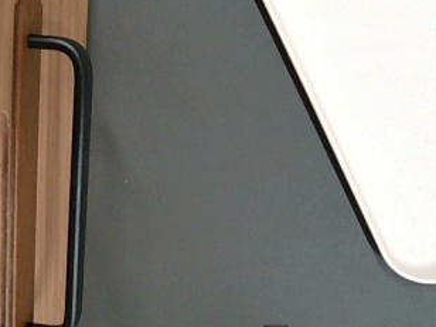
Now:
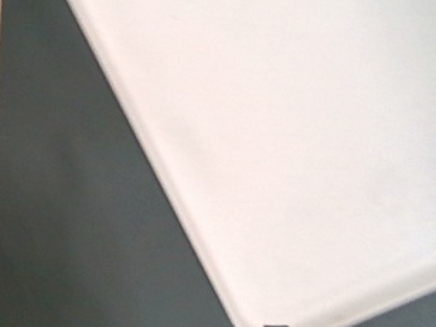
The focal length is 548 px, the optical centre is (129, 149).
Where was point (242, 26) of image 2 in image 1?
out of view
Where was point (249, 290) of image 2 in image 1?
[398, 224]
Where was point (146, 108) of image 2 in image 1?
[300, 34]
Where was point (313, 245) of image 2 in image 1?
out of view
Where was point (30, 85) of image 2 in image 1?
[172, 9]
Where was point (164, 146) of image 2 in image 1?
[317, 75]
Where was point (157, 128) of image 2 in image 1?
[311, 55]
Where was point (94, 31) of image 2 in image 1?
out of view
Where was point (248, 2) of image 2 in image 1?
out of view
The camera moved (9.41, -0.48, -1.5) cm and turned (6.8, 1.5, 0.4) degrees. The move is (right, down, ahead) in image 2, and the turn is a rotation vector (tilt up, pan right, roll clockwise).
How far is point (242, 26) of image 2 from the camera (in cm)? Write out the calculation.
Match in image 1: out of view, so can't triangulate
Estimated depth: about 38.3 cm
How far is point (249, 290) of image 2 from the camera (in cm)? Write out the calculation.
Match in image 1: (398, 224)
Lens distortion: small
Corrected for the turn = (398, 224) rotated by (-6.8, -1.5, -0.4) degrees = (387, 288)
Shift in x = 387 - 249 = 138 px
Pixels from centre = 387 - 129 = 258 px
Depth = (focal length * move right - pixels from centre * move ahead) / shift = (548 * 9.41 - 258 * (-1.5)) / 138 = (5156.68 - (-387)) / 138 = 5543.68 / 138 = 40.2 cm
